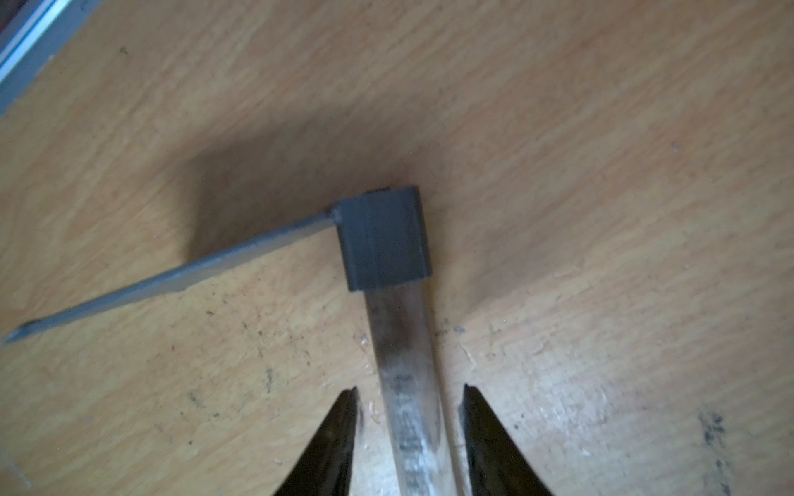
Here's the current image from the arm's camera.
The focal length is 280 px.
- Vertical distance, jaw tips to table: 3.2 cm
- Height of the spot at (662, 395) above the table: 0.0 cm
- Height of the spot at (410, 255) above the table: 2.9 cm
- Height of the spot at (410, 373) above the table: 2.7 cm
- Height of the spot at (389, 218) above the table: 3.1 cm
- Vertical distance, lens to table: 12.1 cm
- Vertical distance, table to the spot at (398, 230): 3.0 cm
